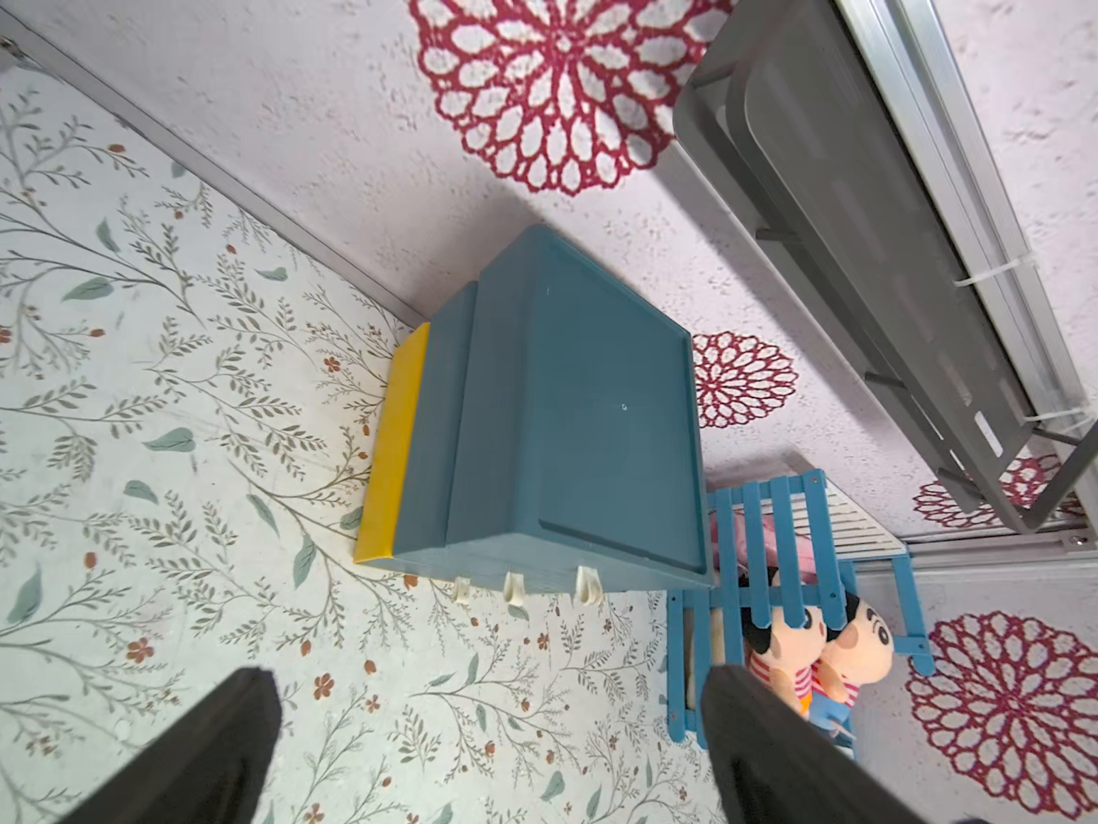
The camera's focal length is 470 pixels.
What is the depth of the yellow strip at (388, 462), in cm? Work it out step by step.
Real span ≈ 19.5 cm
Opposite edges: (372, 560), (411, 334)
Span in the image = sqrt((411 - 372)^2 + (560 - 334)^2) = 229 px
Distance from the camera = focal length * real span / span in the image = 470 * 19.5 / 229 = 40.0 cm
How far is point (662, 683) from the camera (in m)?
0.60
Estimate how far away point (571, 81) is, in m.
0.34
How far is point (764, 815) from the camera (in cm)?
6.7
